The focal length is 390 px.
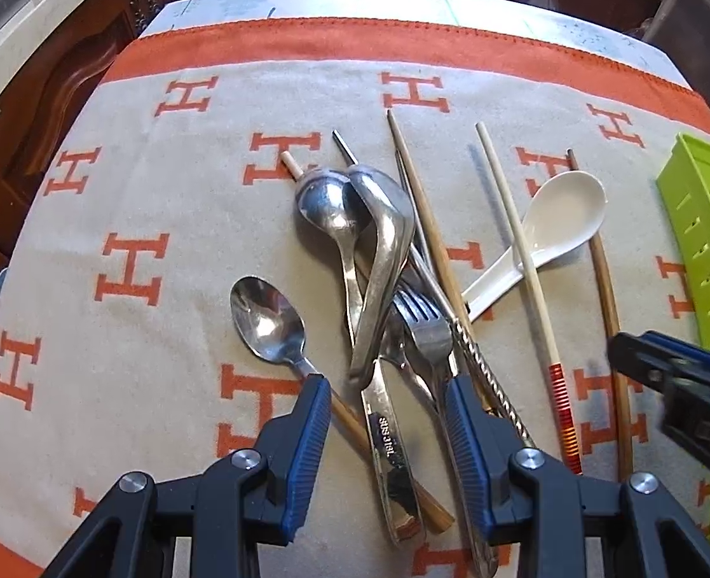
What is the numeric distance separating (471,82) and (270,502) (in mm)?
298

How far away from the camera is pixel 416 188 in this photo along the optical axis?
21.4cm

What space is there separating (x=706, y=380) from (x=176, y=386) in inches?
8.73

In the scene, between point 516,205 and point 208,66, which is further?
point 208,66

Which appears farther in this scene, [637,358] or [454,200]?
[454,200]

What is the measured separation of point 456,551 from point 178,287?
7.39 inches

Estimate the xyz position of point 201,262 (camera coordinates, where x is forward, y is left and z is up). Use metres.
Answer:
(0.200, 0.083, 0.014)

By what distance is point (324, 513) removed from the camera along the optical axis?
5.95 inches

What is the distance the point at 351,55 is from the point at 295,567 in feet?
1.106

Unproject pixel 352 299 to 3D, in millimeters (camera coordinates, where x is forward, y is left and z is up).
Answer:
(178, 1, -5)

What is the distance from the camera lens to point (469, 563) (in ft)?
0.457

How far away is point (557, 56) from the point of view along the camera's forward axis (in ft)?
0.940

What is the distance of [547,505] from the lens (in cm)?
6.0

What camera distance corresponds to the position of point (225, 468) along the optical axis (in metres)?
0.076

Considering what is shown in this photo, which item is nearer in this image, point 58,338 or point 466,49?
point 58,338

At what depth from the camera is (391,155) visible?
0.228m

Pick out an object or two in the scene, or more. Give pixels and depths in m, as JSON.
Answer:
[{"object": "red-banded pale chopstick", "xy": [532, 278], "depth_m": 0.185}, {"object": "fork", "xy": [431, 337], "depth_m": 0.164}, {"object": "white ceramic spoon", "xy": [553, 221], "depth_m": 0.195}]

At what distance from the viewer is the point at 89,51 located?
0.327 meters
